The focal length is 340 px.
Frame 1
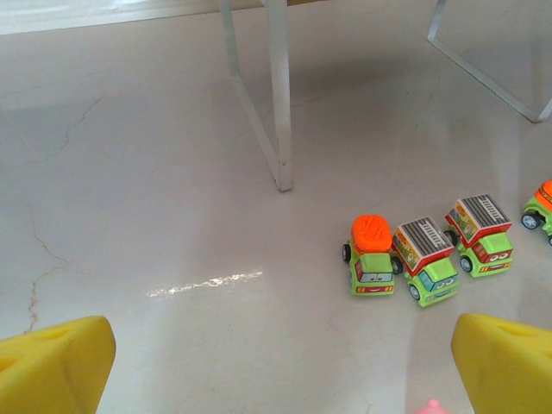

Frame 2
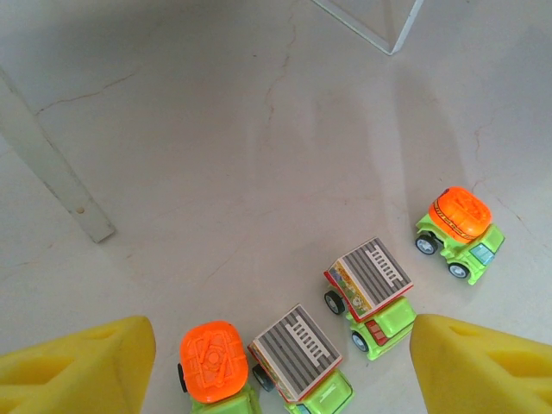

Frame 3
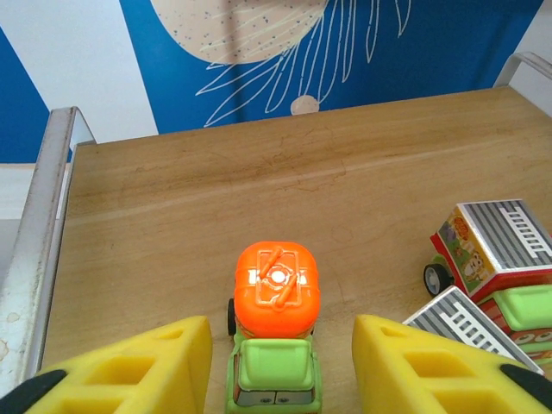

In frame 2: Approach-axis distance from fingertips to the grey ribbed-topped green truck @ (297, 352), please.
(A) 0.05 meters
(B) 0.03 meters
(B)
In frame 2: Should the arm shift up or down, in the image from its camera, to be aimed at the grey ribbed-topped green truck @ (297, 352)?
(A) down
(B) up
(A)
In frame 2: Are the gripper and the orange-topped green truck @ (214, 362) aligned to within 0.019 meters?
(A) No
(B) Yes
(A)
